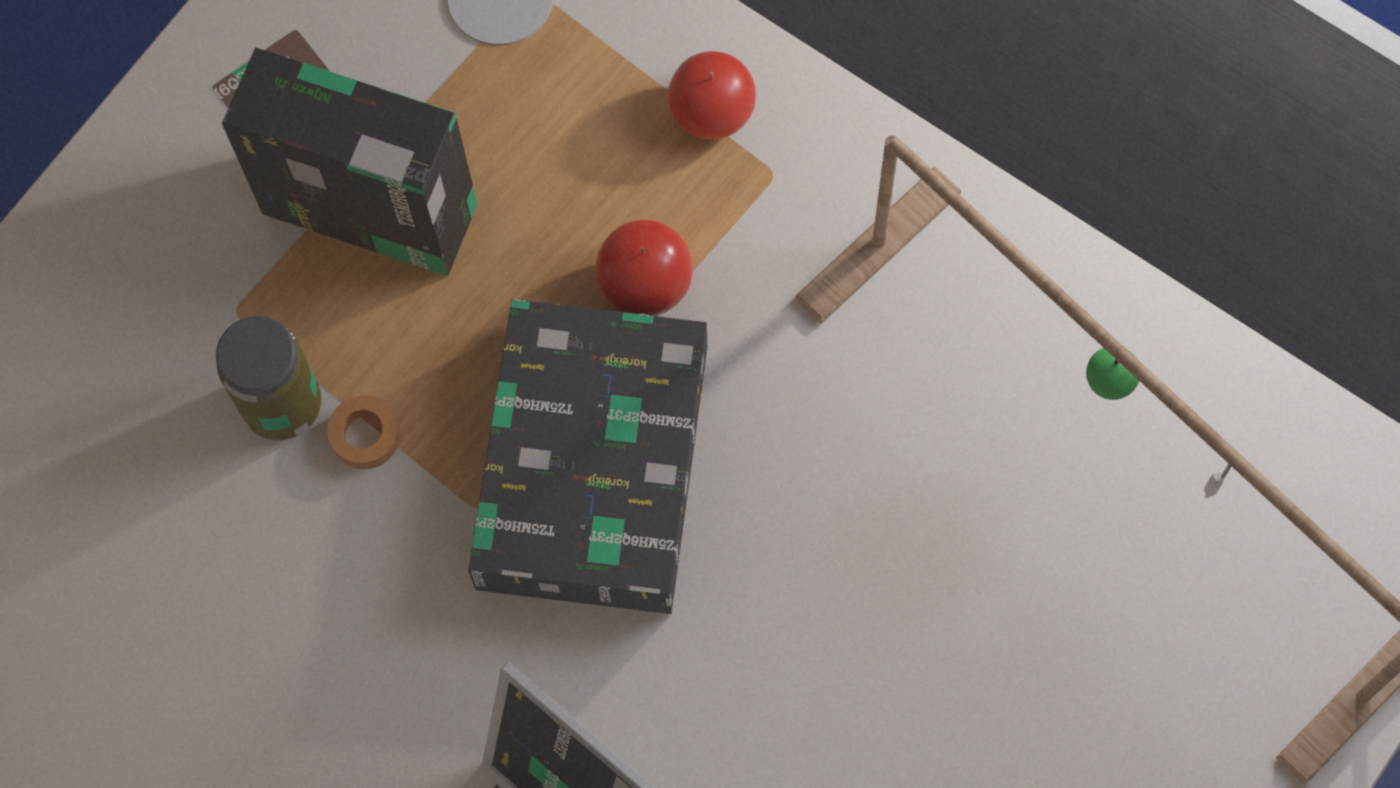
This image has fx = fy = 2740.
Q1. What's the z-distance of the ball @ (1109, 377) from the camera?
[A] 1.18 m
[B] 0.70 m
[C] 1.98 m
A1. C

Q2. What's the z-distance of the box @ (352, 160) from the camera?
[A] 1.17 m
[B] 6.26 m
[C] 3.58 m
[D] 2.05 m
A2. D

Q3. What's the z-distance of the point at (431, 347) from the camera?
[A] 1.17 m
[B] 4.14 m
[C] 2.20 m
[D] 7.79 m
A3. C

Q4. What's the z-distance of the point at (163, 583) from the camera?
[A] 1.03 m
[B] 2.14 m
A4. B

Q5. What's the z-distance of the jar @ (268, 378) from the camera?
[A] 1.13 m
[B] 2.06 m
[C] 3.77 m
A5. B

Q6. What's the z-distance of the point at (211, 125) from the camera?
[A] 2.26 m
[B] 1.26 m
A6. A

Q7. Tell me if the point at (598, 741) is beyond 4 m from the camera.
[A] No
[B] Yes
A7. A

